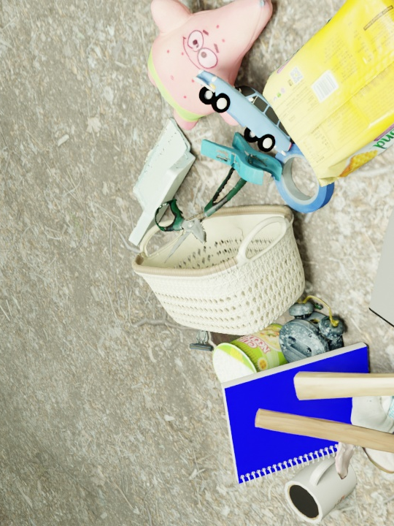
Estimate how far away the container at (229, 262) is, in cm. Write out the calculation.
Edge pixels: (132, 265), (303, 266)
Actual span ≈ 24.7 cm
Span in the image = √((303 - 132)² + (266 - 265)²) = 171 px
Focal length ≈ 670 px
Depth = focal length × actual span / span in the image = 670 × 24.7 / 171 = 96.8 cm
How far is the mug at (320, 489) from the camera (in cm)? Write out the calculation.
Edge pixels: (299, 517), (351, 469)
Actual span ≈ 11.0 cm
Span in the image = √((351 - 299)² + (517 - 469)²) = 71 px
Depth = focal length × actual span / span in the image = 670 × 11.0 / 71 = 103.8 cm
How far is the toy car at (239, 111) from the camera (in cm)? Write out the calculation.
Edge pixels: (196, 74), (287, 151)
Actual span ≈ 14.9 cm
Span in the image = √((287 - 196)² + (151 - 74)²) = 119 px
Depth = focal length × actual span / span in the image = 670 × 14.9 / 119 = 83.9 cm
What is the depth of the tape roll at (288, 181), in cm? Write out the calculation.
Edge pixels: (276, 155), (324, 205)
Actual span ≈ 9.3 cm
Span in the image = √((324 - 276)² + (205 - 155)²) = 69 px
Depth = focal length × actual span / span in the image = 670 × 9.3 / 69 = 90.3 cm
